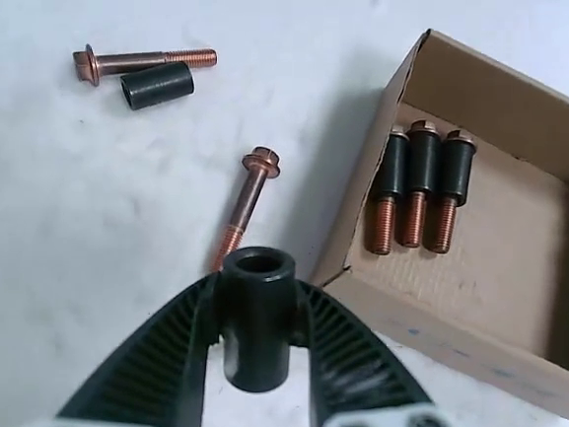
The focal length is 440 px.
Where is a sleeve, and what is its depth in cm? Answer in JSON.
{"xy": [257, 314], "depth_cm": 11.5}
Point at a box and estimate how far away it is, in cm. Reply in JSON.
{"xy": [473, 334], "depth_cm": 17.4}
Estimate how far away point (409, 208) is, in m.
0.232
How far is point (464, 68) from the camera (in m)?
0.237
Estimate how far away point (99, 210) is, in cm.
20.7
